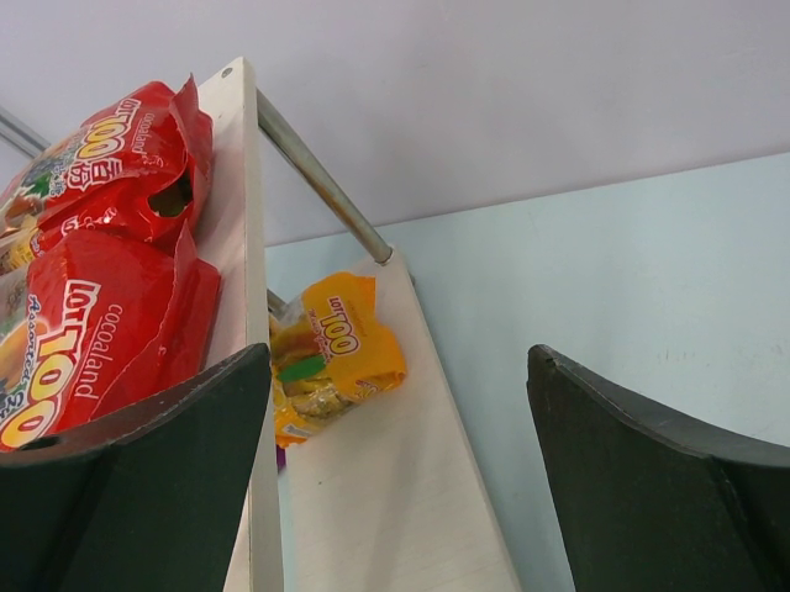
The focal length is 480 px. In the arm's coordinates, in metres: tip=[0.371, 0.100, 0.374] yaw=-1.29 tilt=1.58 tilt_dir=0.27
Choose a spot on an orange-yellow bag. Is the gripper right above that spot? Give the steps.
Orange-yellow bag: pixel (336, 357)
Spot straight below the gripper: (611, 566)
Offset right in the picture ≈ -0.192 m
Offset up in the picture ≈ 0.186 m
Picture right, in the arm's axes = (cos(yaw), sin(yaw)) = (cos(-1.29), sin(-1.29)) = (0.277, -0.961)
Picture up, in the arm's axes = (-sin(yaw), cos(yaw)) = (0.961, 0.277)
Move = offset right × picture right + offset up × picture up = -0.192 × (0.277, -0.961) + 0.186 × (0.961, 0.277) = (0.126, 0.236) m
New position = tip + move = (0.371, 0.100) + (0.126, 0.236) = (0.497, 0.336) m
Distance to move = √(0.126² + 0.236²) = 0.268 m
Lined up (within 0.02 m)? 0.268 ≥ 0.02, so no
